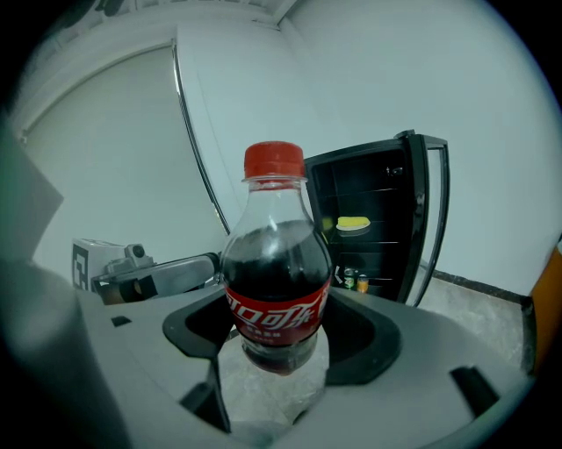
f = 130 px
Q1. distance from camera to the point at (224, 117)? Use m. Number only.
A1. 0.625

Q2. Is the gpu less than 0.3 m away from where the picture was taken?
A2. Not in view.

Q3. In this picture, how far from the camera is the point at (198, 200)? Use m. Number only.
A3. 0.848

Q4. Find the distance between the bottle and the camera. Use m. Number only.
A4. 0.047

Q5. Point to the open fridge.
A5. (378, 218)

